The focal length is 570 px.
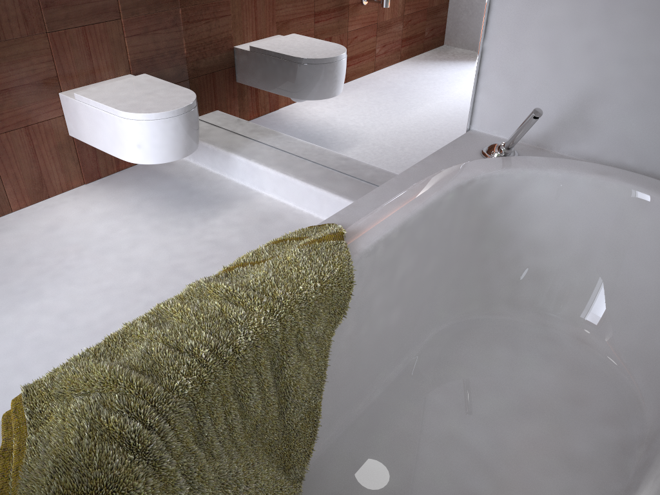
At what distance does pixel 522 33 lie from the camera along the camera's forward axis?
5.44ft

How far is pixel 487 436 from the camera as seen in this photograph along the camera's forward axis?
4.37ft

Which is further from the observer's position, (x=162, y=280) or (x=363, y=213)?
(x=162, y=280)

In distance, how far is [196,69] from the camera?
2631mm

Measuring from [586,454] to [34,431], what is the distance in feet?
3.70

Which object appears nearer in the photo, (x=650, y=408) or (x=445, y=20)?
(x=650, y=408)

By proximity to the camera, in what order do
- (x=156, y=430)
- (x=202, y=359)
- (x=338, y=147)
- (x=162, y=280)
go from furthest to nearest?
(x=338, y=147) → (x=162, y=280) → (x=202, y=359) → (x=156, y=430)

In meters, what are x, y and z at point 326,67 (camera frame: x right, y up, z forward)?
(-0.01, 0.67, 2.14)

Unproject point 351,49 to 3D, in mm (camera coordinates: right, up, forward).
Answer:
(77, 704, 2036)

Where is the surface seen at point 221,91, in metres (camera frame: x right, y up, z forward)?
(-0.49, 0.71, 2.59)

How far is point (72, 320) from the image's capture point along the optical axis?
5.75 ft

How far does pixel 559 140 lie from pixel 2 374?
1731 mm

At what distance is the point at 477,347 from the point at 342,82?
3.62 feet

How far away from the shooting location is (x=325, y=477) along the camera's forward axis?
1.23 m

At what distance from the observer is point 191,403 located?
881mm

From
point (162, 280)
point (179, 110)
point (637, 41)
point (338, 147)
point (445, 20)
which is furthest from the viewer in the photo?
point (338, 147)

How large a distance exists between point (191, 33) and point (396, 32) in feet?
3.57

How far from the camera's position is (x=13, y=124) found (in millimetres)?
2154

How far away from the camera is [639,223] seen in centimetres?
151

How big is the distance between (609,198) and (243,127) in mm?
1608

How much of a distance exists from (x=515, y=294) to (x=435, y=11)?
91cm

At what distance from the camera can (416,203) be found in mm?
1402

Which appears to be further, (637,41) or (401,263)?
(637,41)
